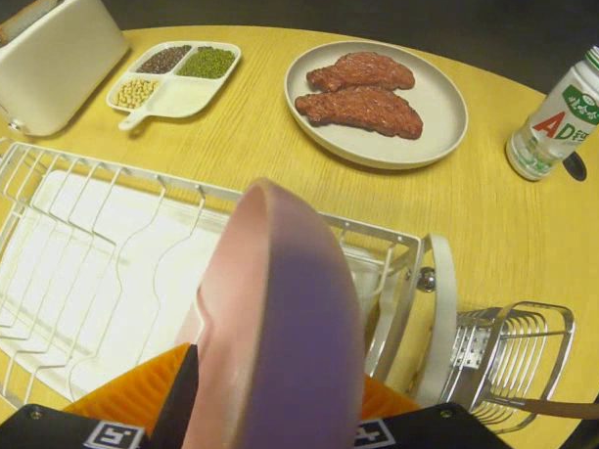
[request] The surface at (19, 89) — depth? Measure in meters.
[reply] ~0.231 m
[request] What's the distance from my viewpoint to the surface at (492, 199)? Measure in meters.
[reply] ~0.280 m
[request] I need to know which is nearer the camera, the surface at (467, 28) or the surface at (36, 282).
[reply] The surface at (36, 282)
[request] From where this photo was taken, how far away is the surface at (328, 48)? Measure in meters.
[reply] ~0.341 m
